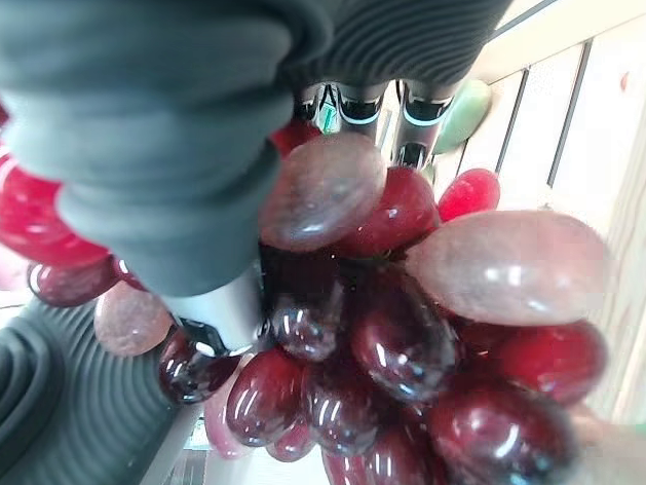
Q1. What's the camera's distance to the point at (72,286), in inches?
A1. approximately 3.5 in

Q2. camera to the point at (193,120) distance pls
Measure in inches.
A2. approximately 1.7 in

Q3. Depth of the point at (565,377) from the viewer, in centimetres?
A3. approximately 7.3 cm

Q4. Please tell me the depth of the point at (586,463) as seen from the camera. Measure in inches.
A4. approximately 3.9 in

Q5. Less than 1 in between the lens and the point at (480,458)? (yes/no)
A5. no

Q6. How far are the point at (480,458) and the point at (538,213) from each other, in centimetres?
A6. approximately 5.7 cm

